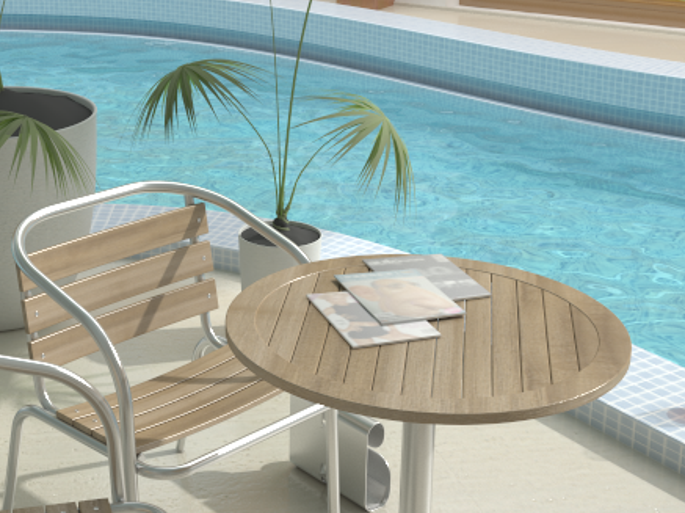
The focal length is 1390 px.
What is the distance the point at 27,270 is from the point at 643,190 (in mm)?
4331

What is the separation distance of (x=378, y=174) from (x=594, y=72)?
1.59 metres

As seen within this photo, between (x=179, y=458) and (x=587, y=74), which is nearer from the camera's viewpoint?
(x=179, y=458)

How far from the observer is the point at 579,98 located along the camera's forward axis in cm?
770

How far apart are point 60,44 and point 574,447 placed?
658 cm

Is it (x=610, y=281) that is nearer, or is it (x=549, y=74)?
(x=610, y=281)

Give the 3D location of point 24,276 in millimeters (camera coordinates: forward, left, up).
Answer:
(2873, 664, -45)

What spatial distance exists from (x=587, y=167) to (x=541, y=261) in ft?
4.61

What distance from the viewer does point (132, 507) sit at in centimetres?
259

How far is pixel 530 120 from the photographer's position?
25.5 feet

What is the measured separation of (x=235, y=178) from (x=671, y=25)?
372cm

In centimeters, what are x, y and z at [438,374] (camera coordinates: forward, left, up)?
(232, -15, -19)

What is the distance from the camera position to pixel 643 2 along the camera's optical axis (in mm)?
9147

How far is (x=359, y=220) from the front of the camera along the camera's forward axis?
239 inches

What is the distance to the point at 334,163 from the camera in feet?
22.5

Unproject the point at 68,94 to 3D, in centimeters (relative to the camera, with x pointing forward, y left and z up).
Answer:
(435, 87, 51)

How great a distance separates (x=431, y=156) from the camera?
705 cm

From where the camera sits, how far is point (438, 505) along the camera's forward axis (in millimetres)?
3352

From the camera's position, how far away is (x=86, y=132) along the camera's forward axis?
4.06 m

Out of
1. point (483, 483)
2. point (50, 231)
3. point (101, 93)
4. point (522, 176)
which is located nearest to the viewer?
point (483, 483)

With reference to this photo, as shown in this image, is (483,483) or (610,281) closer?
(483,483)

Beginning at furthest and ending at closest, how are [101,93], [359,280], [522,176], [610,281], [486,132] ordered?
[101,93] → [486,132] → [522,176] → [610,281] → [359,280]

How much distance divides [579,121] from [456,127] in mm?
691
